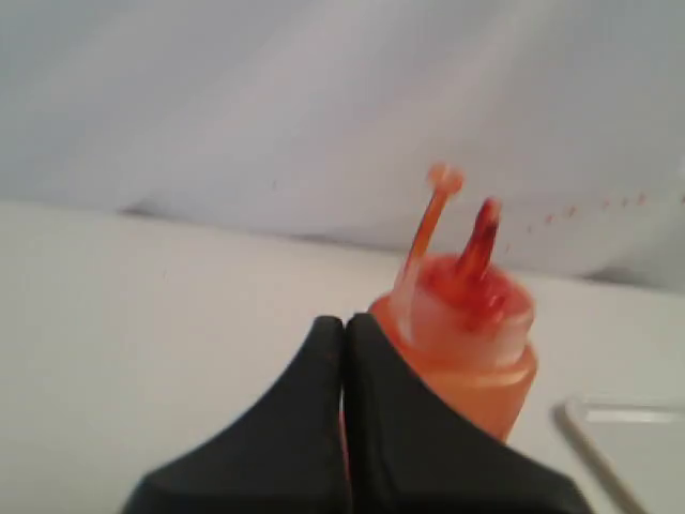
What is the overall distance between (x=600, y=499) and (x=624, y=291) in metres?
0.421

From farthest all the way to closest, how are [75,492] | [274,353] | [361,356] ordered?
1. [274,353]
2. [75,492]
3. [361,356]

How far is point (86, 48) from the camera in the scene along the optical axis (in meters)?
0.527

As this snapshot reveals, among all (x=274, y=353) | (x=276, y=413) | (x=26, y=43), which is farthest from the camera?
(x=26, y=43)

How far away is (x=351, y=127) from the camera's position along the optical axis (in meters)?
0.579

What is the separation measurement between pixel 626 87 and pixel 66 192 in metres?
0.623

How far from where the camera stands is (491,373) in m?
0.198

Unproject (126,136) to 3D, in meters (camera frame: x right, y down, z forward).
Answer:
(-0.228, -0.104, 0.567)

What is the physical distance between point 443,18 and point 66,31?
1.220 feet

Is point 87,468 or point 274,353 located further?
point 274,353

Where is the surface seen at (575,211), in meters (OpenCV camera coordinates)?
(0.285, -0.027, 0.646)

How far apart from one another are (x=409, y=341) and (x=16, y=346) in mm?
302

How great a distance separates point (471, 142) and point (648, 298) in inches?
13.11

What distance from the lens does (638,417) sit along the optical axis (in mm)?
436

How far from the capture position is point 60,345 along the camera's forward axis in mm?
378

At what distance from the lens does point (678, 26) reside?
0.551 meters

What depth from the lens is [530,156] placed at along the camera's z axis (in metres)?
0.606

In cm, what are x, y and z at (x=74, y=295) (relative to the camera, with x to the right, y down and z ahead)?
(-21.9, 5.1, 43.8)

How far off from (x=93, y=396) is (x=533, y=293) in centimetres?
48.9

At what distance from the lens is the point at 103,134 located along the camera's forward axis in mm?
565

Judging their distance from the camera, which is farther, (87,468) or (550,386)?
(550,386)

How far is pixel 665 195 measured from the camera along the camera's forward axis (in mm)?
645

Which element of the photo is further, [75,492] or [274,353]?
[274,353]
